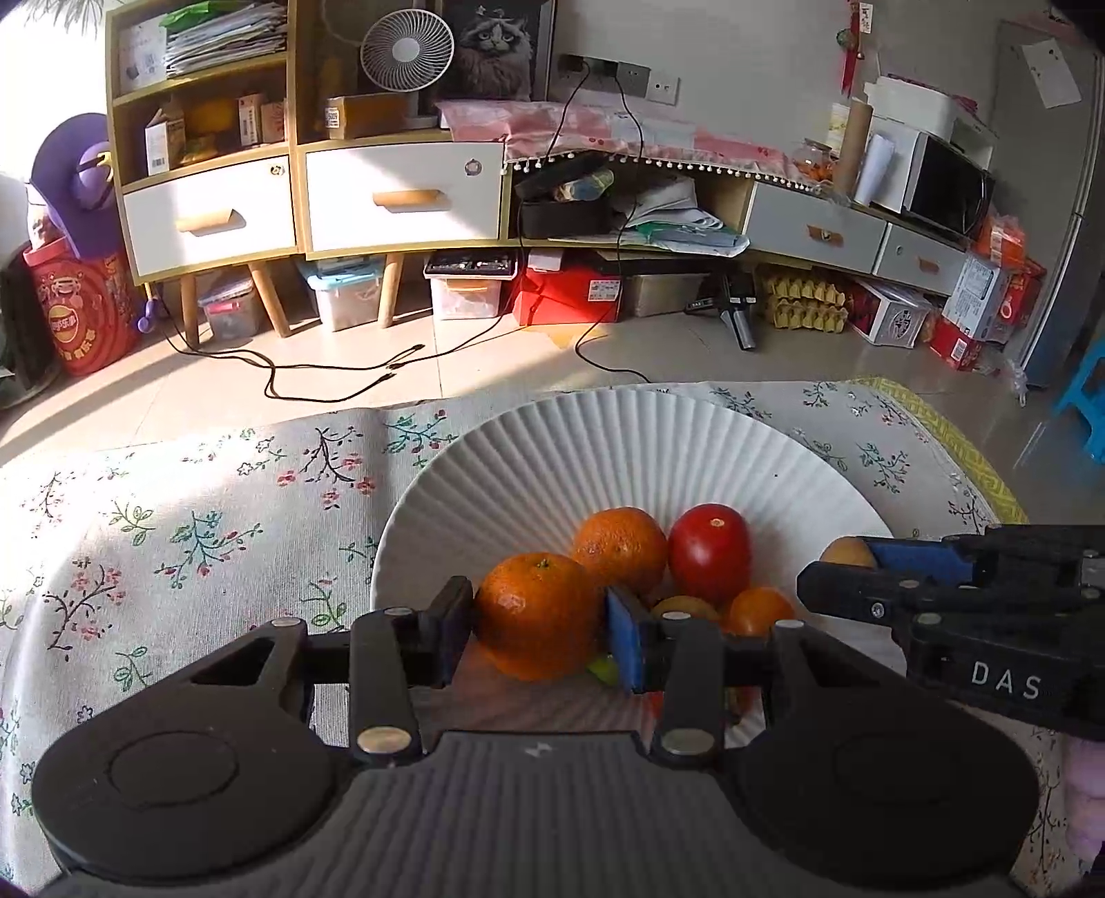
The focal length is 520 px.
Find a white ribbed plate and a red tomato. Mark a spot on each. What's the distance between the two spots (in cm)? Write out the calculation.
White ribbed plate: pixel (519, 481), depth ≈ 21.4 cm
Red tomato: pixel (708, 543), depth ≈ 18.1 cm
Gap in the image plane ≈ 7.4 cm
Depth gap = 21.4 - 18.1 = 3.3 cm
Total distance = √(gap in the image plane² + depth gap²) = √(7.4² + 3.3²) = 8.1 cm
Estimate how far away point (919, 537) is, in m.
0.24
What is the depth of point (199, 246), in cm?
76.2
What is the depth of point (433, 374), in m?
0.92
